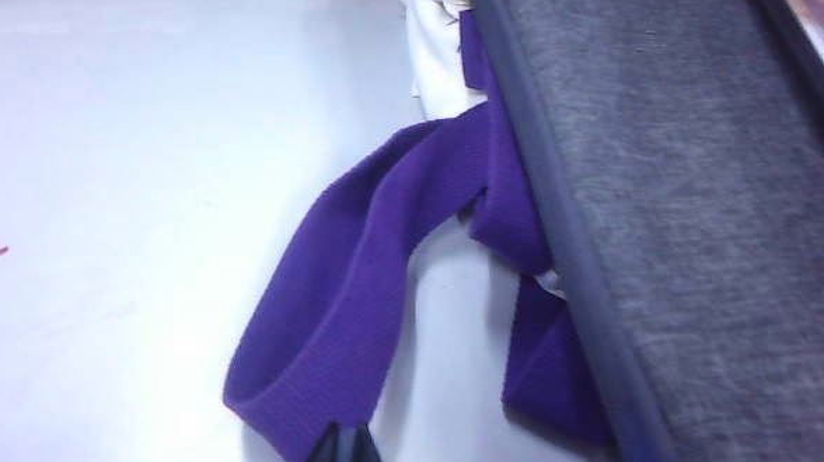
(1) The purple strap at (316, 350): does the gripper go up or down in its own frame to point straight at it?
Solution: Down
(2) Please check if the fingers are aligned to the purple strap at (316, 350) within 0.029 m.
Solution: No
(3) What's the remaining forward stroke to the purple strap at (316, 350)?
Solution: About 7.8 cm
